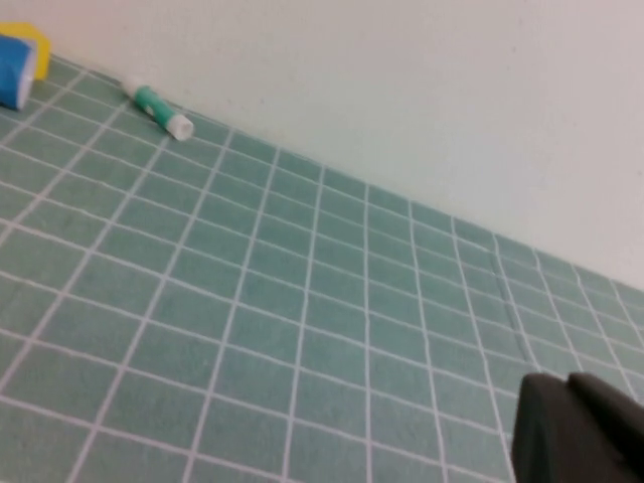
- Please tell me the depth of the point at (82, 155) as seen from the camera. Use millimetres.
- approx. 478 mm
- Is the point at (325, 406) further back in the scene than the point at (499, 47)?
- nope
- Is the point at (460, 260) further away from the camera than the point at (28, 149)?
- yep
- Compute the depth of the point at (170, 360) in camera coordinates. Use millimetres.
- approx. 350 mm
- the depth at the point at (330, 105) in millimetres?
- approx. 607 mm
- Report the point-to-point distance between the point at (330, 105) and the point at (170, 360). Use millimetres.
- approx. 345 mm
